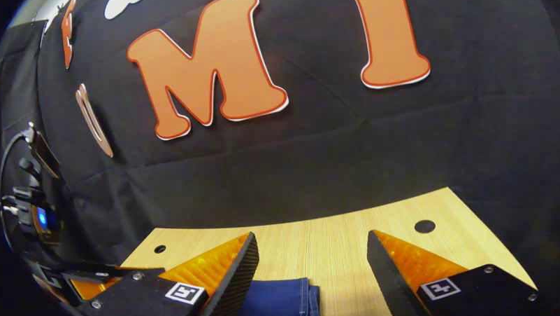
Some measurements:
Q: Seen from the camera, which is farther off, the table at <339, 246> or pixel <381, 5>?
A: table at <339, 246>
